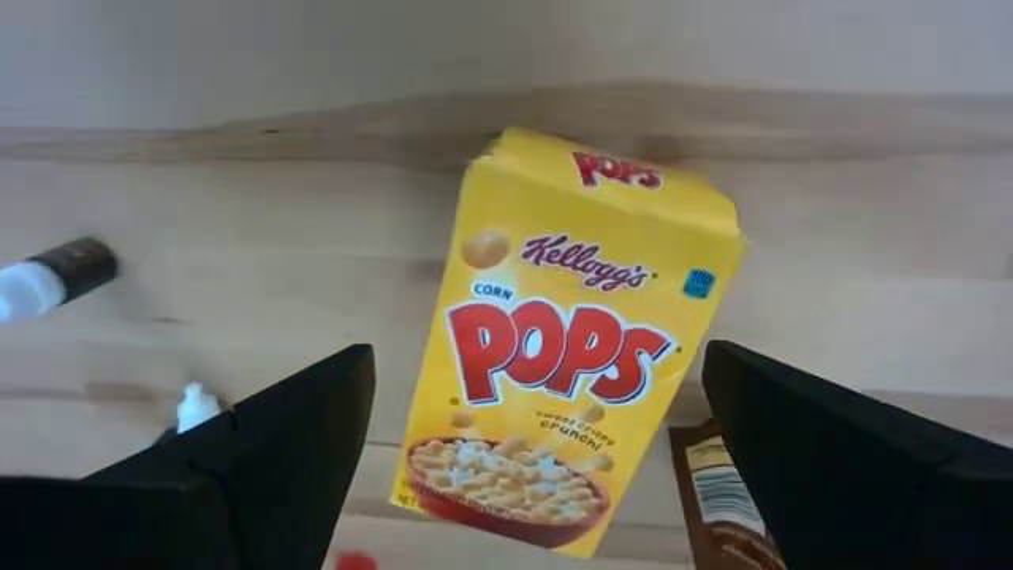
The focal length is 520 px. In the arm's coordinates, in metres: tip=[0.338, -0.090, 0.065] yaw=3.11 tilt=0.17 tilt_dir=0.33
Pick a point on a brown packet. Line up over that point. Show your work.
Brown packet: pixel (730, 539)
Spot straight below the gripper: (562, 301)
Gap right in the image ≈ 0.053 m
Gap up in the image ≈ -0.069 m
Image right, in the arm's axes = (cos(yaw), sin(yaw)) = (cos(3.11), sin(3.11)) = (-1.000, 0.032)
Image up, in the arm's axes = (-sin(yaw), cos(yaw)) = (-0.032, -1.000)
Move = gap right * image right + gap up * image up = 0.053 * (-1.000, 0.032) + (-0.069) * (-0.032, -1.000) = (-0.051, 0.071) m
Target = tip + move = (0.338, -0.090) + (-0.051, 0.071) = (0.287, -0.019) m
Distance to move = sqrt((-0.051)^2 + 0.071^2) = 0.087 m
Lined up before moving (within 0.02 m)? 0.087 >= 0.02, so no
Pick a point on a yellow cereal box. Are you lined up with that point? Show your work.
Yellow cereal box: pixel (599, 246)
Spot straight below the gripper: (562, 301)
Gap right in the image ≈ 0.009 m
Gap up in the image ≈ 0.015 m
Image right, in the arm's axes = (cos(yaw), sin(yaw)) = (cos(3.11), sin(3.11)) = (-1.000, 0.032)
Image up, in the arm's axes = (-sin(yaw), cos(yaw)) = (-0.032, -1.000)
Move = gap right * image right + gap up * image up = 0.009 * (-1.000, 0.032) + 0.015 * (-0.032, -1.000) = (-0.009, -0.015) m
Target = tip + move = (0.338, -0.090) + (-0.009, -0.015) = (0.329, -0.105) m
Distance to move = sqrt((-0.009)^2 + (-0.015)^2) = 0.017 m
Lined up (within 0.02 m)? 0.017 < 0.02, so yes
